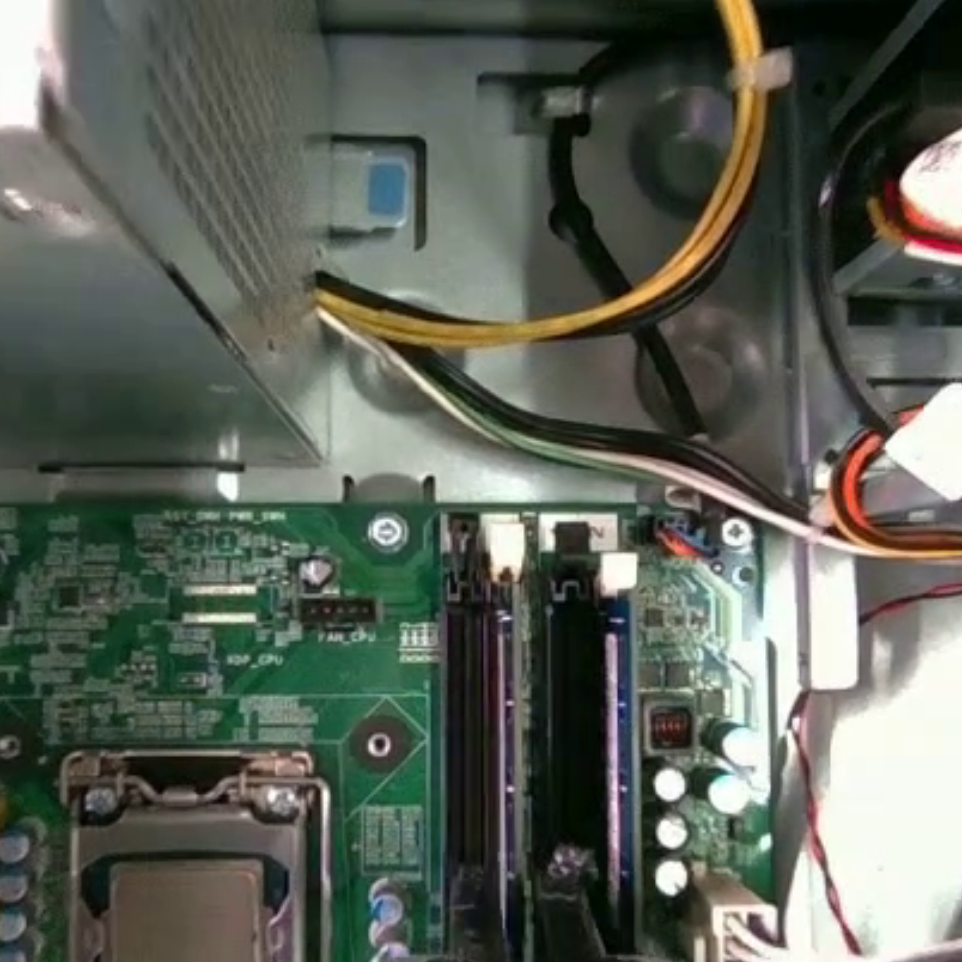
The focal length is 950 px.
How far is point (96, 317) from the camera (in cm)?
9.5
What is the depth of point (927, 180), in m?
0.15
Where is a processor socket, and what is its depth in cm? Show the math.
Pixel: (192, 912)
Opposite edges: (70, 908), (328, 903)
Size in pixels = √((328 − 70)² + (908 − 903)²) = 258 px
Physical size ≈ 5.1 cm
Depth = focal length × physical size ÷ size in pixels = 950 × 5.1 ÷ 258 = 18.8 cm
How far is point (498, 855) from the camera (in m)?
0.18
